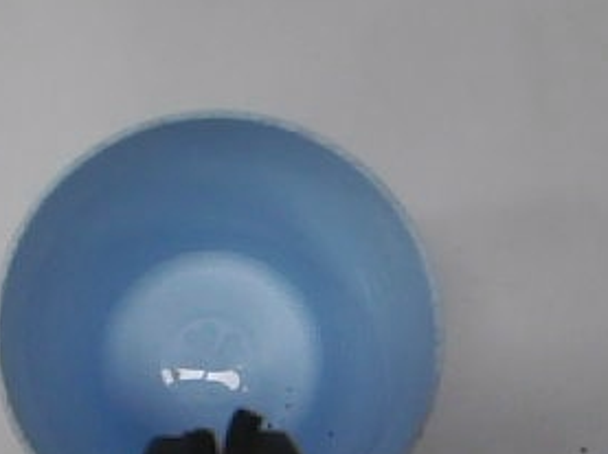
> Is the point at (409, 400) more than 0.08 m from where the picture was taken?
Yes
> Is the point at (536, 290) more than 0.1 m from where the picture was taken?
Yes
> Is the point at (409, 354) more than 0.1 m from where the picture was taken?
Yes
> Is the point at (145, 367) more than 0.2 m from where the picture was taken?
Yes
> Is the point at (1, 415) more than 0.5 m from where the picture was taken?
No
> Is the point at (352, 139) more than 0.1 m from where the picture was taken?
Yes
